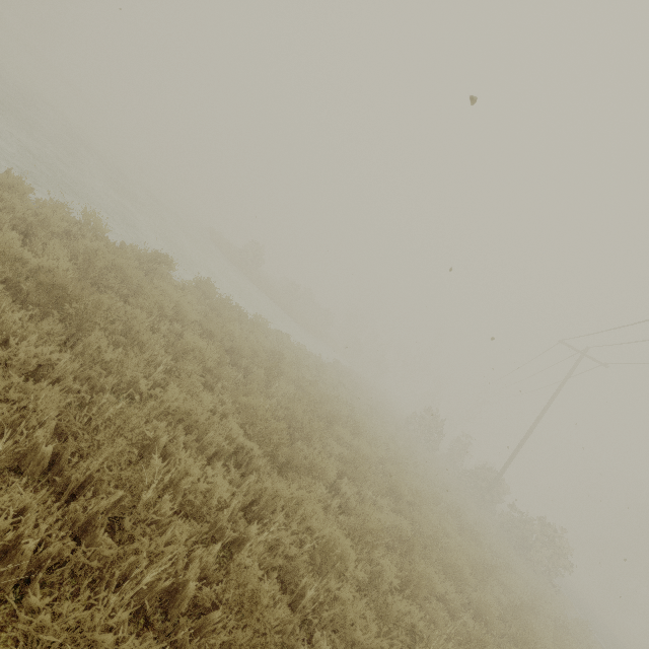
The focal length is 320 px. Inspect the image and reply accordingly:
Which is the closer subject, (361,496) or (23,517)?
(23,517)

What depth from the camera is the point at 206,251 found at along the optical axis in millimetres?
21453

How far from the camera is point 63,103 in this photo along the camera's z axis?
2655 centimetres

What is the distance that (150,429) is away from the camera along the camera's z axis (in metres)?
3.61

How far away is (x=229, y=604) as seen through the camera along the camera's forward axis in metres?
2.67

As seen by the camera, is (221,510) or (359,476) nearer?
(221,510)

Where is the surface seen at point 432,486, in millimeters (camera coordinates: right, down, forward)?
(4600, 6889, 13820)

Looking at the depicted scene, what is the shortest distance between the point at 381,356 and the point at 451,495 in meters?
29.1

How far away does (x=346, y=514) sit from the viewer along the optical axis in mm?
6109

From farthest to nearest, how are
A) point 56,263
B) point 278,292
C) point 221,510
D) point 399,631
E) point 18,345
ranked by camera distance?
point 278,292, point 56,263, point 399,631, point 221,510, point 18,345

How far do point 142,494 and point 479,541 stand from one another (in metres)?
12.4

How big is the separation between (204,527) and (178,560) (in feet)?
1.08

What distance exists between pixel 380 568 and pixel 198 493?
127 inches

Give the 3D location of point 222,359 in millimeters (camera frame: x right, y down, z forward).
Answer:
(-2087, 716, 6645)

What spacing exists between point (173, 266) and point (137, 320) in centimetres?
474

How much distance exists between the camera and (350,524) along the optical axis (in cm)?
520

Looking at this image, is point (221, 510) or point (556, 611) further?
point (556, 611)

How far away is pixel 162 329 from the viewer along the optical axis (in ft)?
19.1

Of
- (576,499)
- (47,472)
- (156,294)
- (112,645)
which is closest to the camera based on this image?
(112,645)

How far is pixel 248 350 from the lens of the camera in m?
7.94

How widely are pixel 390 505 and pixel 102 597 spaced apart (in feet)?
23.2
